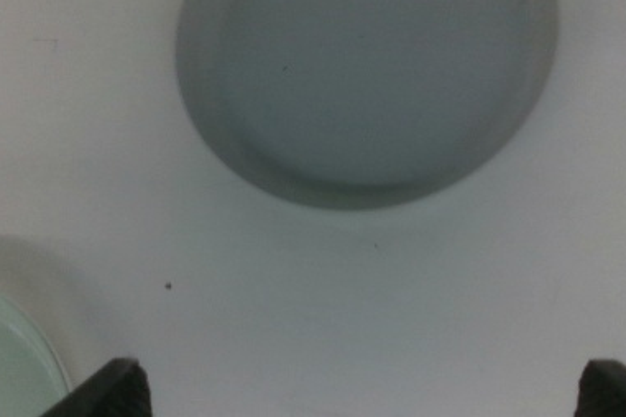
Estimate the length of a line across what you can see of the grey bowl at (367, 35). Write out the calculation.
Actual size ~ 18.1 cm
Opposite edges: (176, 63), (551, 63)
Size in pixels = 551 - 176 = 375 px
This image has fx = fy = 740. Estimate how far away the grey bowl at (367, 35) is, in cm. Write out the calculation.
Distance from the camera = focal length * actual size / size in pixels = 740 * 18.1 / 375 = 35.7 cm
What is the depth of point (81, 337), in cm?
35.9
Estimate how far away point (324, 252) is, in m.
0.348
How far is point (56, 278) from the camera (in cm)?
37.1
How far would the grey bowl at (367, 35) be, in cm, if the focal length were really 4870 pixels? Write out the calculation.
Distance from the camera = focal length * actual size / size in pixels = 4870 * 18.1 / 375 = 235.1 cm
